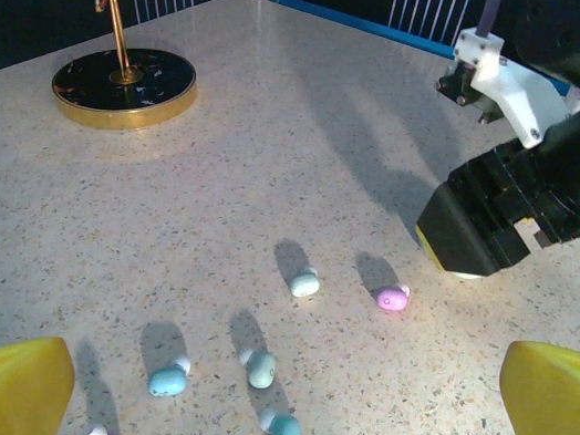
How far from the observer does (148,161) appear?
0.399 metres

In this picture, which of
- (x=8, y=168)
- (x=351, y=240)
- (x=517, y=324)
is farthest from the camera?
(x=8, y=168)

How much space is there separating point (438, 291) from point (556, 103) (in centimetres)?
14.5

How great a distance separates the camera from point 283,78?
53.8cm

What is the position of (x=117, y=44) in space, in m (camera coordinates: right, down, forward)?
(-0.179, -0.179, 0.435)

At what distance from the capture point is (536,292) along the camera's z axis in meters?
0.322

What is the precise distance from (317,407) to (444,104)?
15.79 inches

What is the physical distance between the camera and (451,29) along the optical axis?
0.659 meters

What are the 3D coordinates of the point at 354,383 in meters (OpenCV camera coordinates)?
(0.039, 0.100, 0.262)

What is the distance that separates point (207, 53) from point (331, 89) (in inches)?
7.11

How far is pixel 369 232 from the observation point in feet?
1.164

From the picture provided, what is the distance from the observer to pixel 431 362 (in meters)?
0.276

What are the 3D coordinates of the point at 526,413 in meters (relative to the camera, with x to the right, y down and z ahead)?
(0.045, 0.038, 0.084)

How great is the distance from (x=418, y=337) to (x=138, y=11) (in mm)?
600

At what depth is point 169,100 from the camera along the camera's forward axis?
0.443 m

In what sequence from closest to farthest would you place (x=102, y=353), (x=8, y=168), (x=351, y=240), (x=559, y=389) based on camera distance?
(x=559, y=389)
(x=102, y=353)
(x=351, y=240)
(x=8, y=168)

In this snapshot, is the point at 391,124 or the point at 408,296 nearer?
the point at 408,296

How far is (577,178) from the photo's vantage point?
222mm

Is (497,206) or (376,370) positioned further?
(376,370)

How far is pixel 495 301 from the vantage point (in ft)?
1.028

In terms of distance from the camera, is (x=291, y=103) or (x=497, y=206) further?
(x=291, y=103)

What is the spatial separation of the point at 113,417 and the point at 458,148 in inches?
15.53

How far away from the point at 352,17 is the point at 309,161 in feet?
1.464
